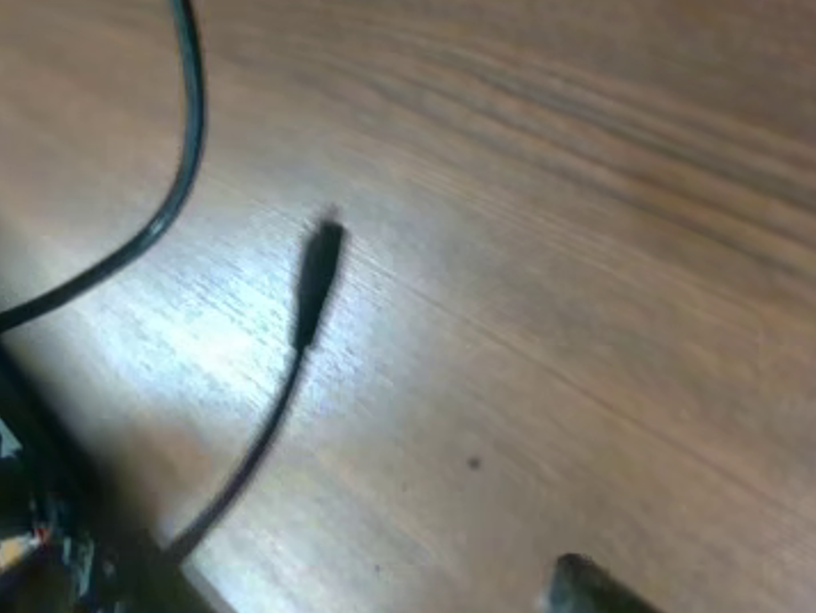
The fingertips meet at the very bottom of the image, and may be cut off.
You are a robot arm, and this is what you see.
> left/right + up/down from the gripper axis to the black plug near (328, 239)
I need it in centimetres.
0.5 cm right and 4.4 cm down
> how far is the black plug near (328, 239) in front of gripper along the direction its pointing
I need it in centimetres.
around 27.2 cm
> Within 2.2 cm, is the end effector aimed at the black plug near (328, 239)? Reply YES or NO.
NO
